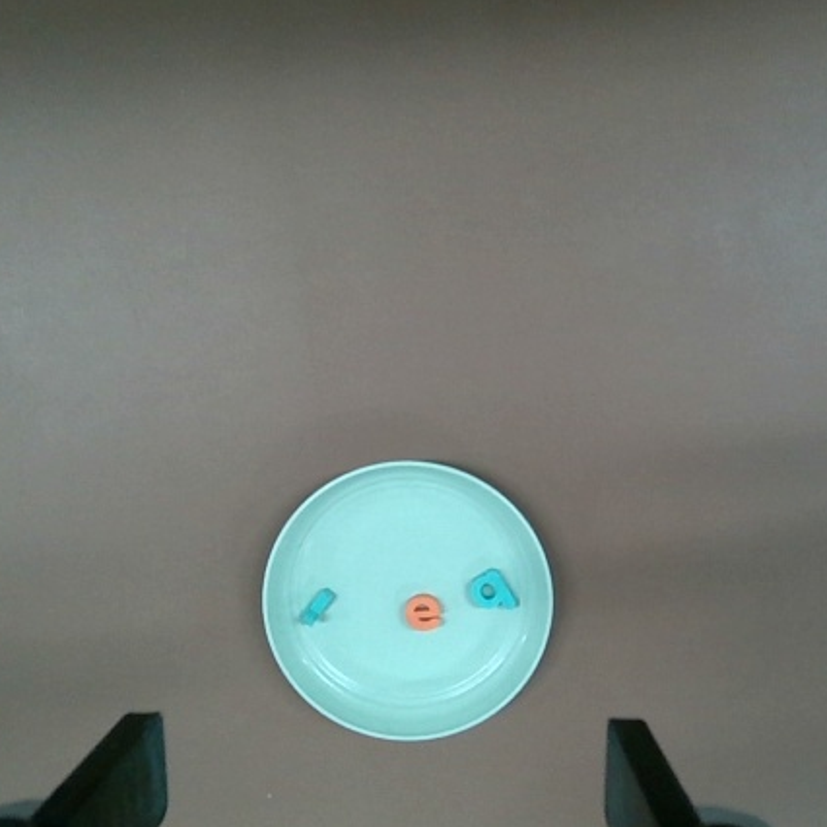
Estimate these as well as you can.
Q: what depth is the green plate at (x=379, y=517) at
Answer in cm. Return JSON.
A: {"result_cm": 52.4}
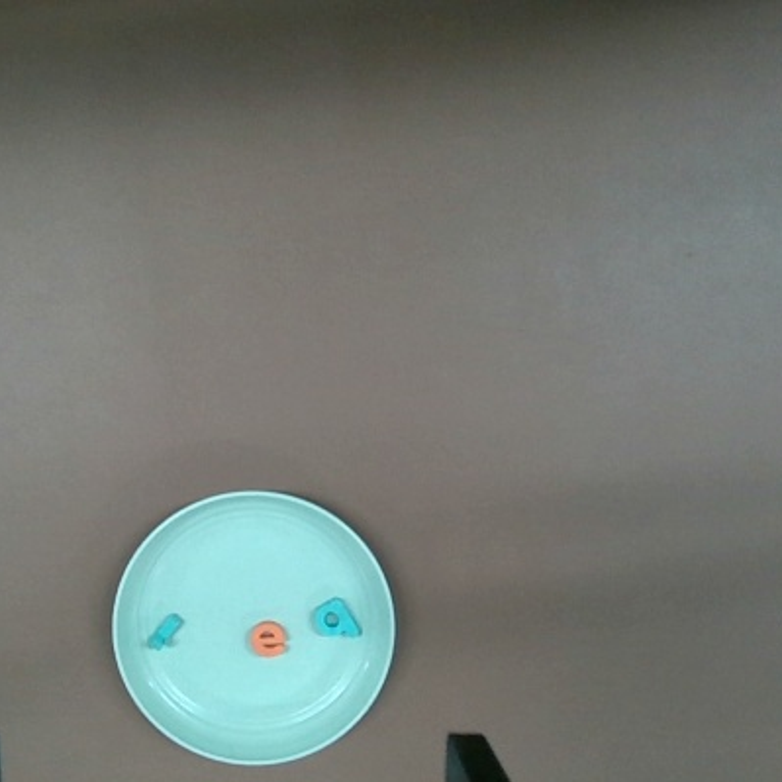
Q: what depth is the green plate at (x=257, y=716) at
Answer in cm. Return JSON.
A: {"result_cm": 55.8}
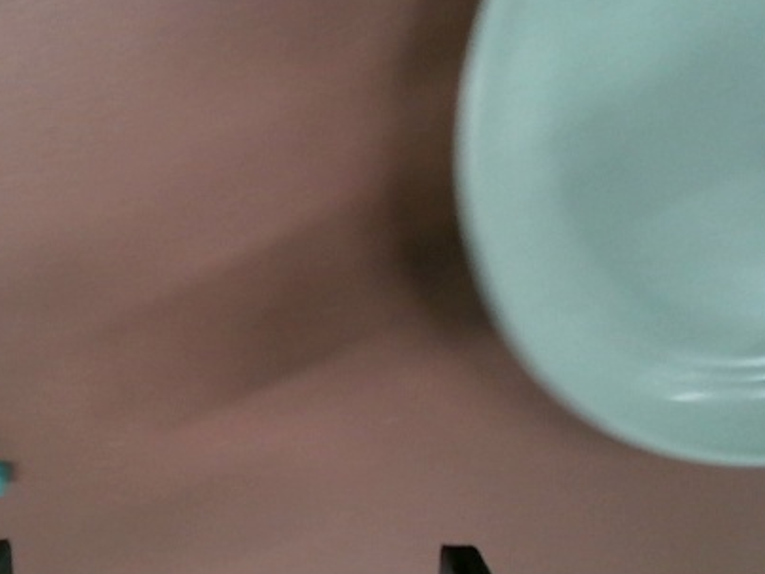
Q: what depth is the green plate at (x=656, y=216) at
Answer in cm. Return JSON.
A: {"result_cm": 19.7}
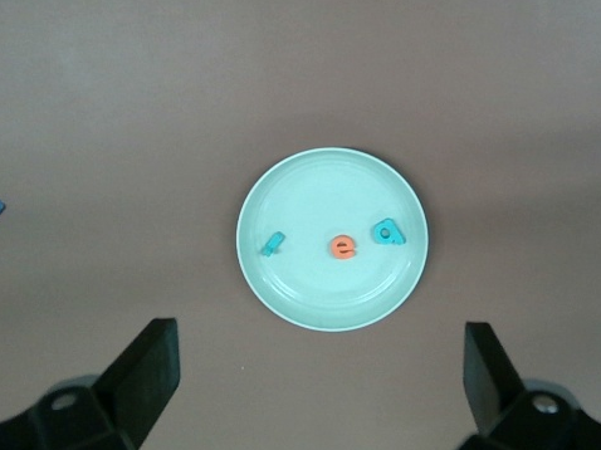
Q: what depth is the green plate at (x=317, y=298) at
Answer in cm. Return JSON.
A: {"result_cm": 53.2}
